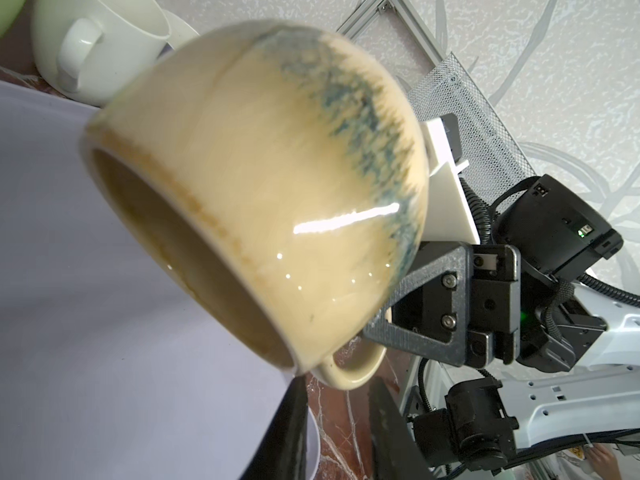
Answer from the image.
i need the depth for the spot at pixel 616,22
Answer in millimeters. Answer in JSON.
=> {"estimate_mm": 474}
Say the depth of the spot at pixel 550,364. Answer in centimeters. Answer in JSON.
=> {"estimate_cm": 21.1}
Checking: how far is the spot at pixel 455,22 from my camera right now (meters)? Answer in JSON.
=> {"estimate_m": 0.601}
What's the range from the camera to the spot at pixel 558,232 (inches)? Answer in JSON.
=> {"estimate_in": 7.1}
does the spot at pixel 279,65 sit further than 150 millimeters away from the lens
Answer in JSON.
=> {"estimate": false}
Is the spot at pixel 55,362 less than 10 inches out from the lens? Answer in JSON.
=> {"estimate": true}
